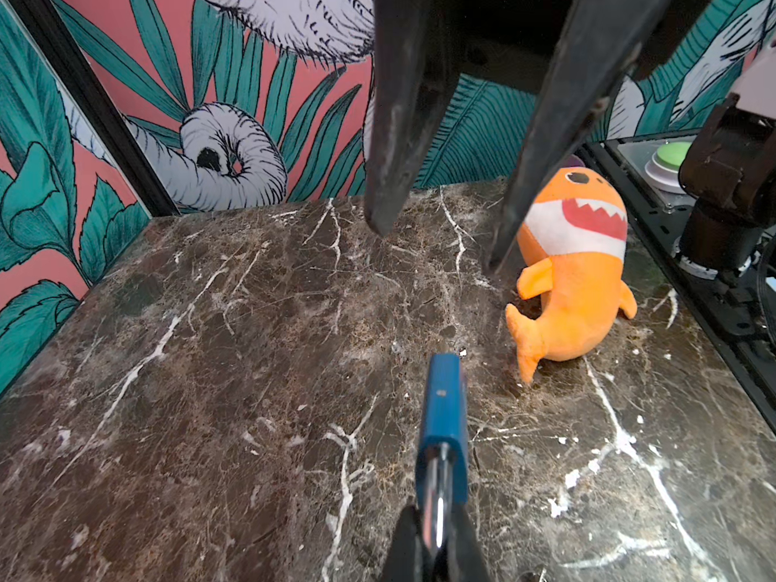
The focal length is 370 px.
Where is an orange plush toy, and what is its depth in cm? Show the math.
Position in the image: (573, 232)
Edge pixels: (518, 279), (622, 266)
Size in the image = sqrt((622 - 518)^2 + (279 - 266)^2) = 105 px
Real size ≈ 9.5 cm
Depth = focal length * real size / size in the image = 370 * 9.5 / 105 = 33.5 cm
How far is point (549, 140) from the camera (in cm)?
8.9
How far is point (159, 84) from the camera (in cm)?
55.0
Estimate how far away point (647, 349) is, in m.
0.347
